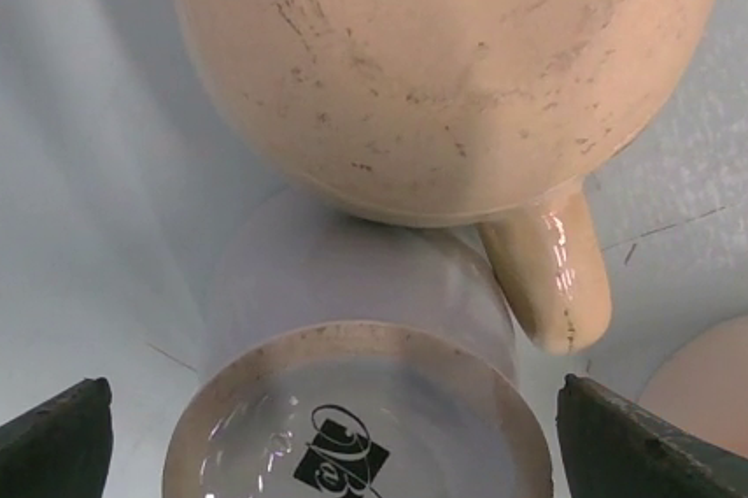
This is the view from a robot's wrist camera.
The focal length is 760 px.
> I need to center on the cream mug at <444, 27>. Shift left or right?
Right
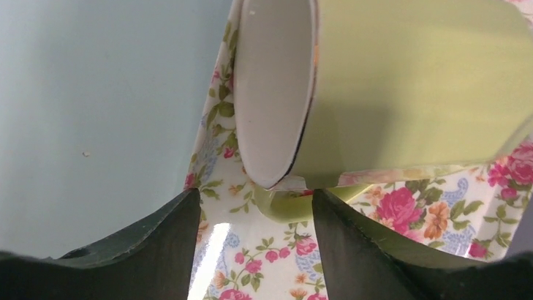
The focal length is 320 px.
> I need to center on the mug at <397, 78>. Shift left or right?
Right
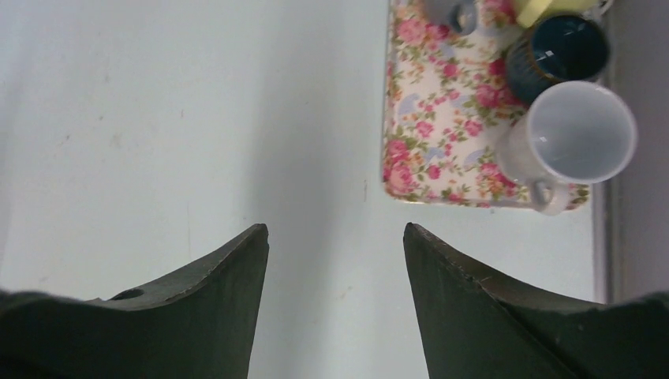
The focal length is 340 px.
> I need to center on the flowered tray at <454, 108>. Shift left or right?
Right
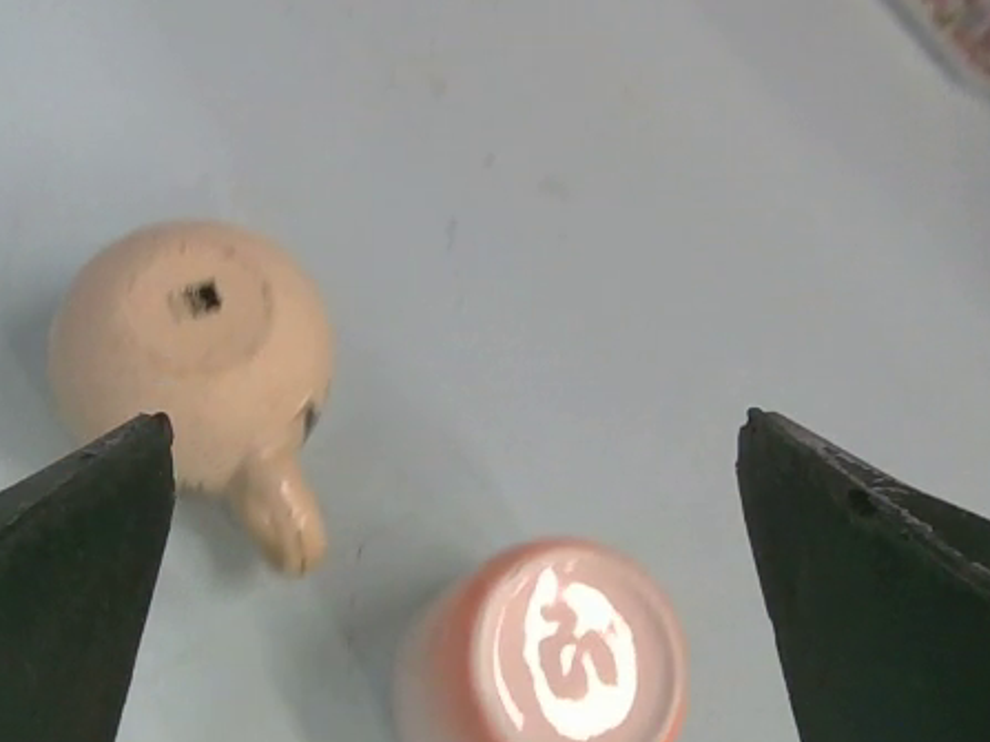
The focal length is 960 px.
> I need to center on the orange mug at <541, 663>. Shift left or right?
Right
